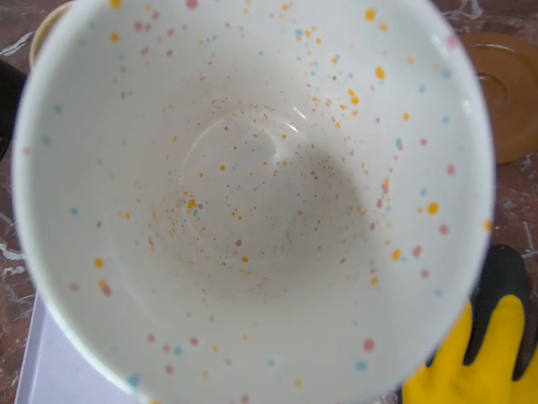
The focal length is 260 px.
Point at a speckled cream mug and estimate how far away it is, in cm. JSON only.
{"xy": [254, 163], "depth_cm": 12.5}
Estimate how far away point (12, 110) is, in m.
0.277
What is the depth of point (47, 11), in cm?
39.8
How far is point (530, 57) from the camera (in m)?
0.208
